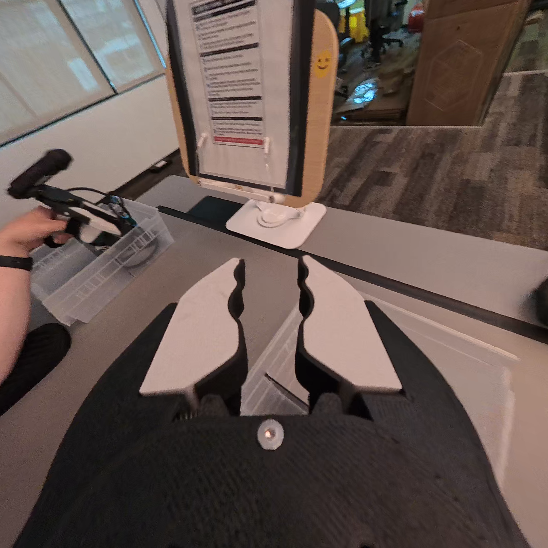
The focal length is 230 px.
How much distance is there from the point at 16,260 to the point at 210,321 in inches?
22.53

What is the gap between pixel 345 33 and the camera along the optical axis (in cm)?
382.9

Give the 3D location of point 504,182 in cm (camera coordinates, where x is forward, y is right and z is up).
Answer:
(148.9, 149.0, 59.2)

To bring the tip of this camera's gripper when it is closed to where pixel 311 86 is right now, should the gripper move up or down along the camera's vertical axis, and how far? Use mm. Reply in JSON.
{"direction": "up", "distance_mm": 236}

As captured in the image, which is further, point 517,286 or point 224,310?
point 517,286

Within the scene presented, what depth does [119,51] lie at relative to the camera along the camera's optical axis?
237.7 centimetres

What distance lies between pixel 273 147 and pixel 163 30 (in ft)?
11.639

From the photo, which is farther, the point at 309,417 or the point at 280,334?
the point at 280,334

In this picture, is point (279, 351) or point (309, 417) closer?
point (309, 417)

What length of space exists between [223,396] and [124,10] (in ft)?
12.473

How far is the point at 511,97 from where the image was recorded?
215.7 cm

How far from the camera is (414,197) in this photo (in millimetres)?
1584

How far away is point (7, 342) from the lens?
0.410 meters

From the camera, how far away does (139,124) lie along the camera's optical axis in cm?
266.3

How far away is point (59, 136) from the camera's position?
2172mm

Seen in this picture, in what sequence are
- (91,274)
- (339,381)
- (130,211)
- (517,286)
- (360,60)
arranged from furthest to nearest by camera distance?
(360,60) → (130,211) → (91,274) → (517,286) → (339,381)

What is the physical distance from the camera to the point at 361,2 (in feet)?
12.905

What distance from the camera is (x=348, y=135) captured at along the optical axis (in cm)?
237.8

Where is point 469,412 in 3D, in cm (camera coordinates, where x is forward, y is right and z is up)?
(27.4, 23.2, -16.5)

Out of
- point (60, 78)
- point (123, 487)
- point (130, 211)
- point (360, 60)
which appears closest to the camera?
point (123, 487)

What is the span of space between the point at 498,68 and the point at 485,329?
251.6 cm

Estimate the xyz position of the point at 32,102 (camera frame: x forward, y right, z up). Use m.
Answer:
(2.016, -2.118, 1.505)

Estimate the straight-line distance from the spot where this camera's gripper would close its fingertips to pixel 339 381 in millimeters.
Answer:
91

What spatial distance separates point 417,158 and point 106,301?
228.0 cm

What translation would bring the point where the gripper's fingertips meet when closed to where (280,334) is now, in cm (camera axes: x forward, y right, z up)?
(13.0, 0.9, -8.0)

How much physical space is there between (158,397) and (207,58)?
19.00 inches

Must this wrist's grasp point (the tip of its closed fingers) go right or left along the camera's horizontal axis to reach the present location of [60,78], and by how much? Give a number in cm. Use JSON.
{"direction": "left", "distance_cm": 195.2}
